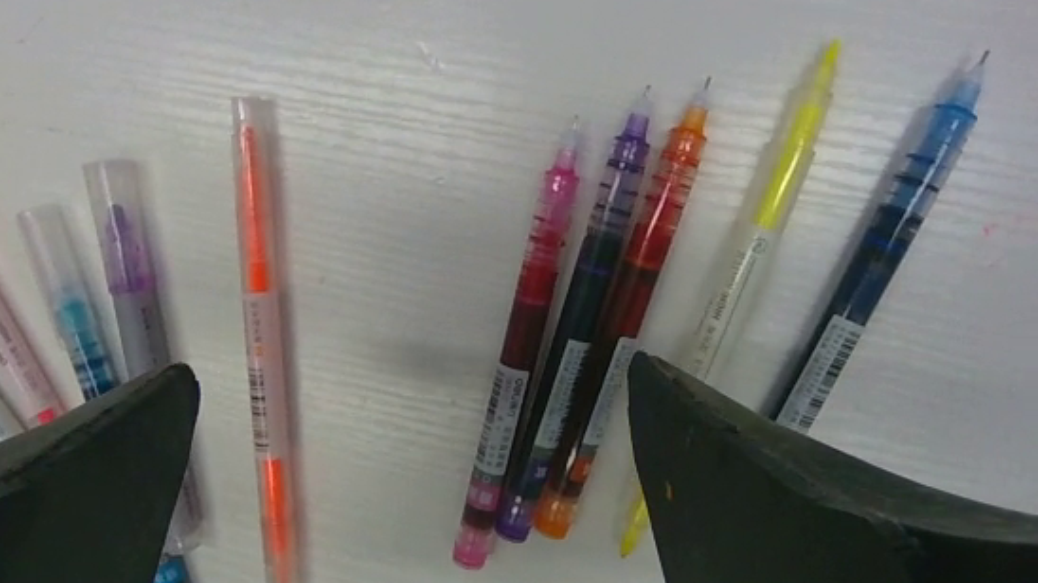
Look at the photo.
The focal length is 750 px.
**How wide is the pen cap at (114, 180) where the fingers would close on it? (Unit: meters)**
0.014 meters

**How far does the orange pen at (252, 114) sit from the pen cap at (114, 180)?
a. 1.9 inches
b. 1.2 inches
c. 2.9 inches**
a

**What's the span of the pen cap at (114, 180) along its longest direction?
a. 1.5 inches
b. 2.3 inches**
a

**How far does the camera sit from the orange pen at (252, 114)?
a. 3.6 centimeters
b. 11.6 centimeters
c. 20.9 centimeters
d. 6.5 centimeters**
c

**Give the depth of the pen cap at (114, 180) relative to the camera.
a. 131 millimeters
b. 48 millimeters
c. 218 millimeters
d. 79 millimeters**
c

